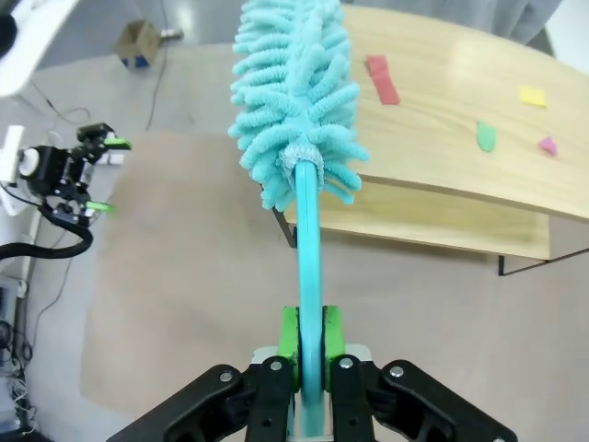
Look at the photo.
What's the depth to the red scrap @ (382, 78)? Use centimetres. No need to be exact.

26

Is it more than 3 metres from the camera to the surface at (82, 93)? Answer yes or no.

no

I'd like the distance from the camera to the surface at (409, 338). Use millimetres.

529

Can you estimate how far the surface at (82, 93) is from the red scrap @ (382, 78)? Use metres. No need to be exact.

2.35

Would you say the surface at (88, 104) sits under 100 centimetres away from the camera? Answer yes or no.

no

